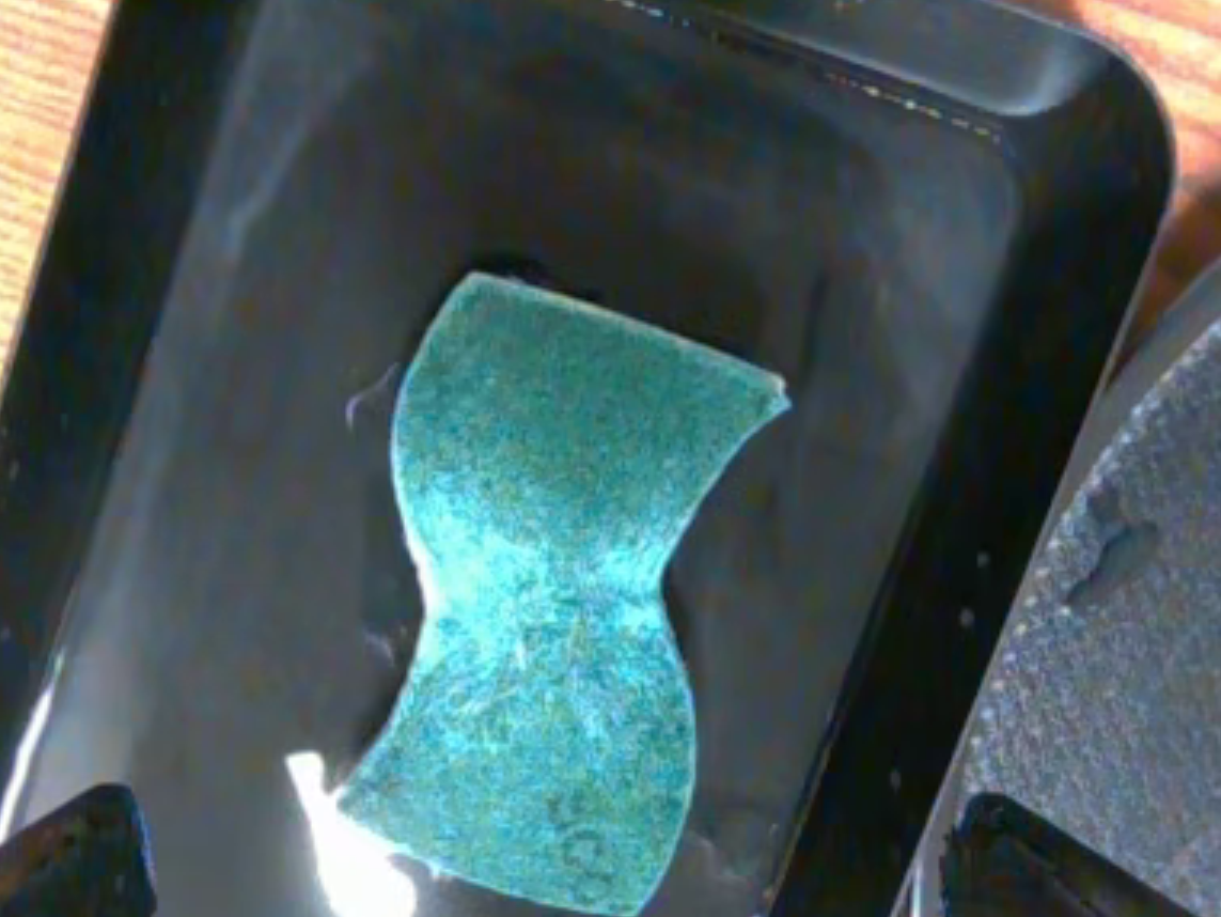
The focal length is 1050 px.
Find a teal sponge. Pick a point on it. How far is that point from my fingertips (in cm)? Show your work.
Where the fingertips would meet: pixel (539, 847), depth: about 9.5 cm
Teal sponge: pixel (549, 633), depth: about 20.5 cm
Ahead = object depth - fingertip depth = 20.5 - 9.5 = 11.0 cm
Right of the fingertips: about 0.1 cm
Down from the fingertips: about -0.3 cm
Total distance = sqrt(ahead^2 + right^2 + down^2) = sqrt(11.0^2 + 0.1^2 + (-0.3)^2) = 11.0 cm
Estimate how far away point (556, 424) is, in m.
0.202
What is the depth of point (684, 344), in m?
0.203
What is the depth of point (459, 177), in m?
0.224
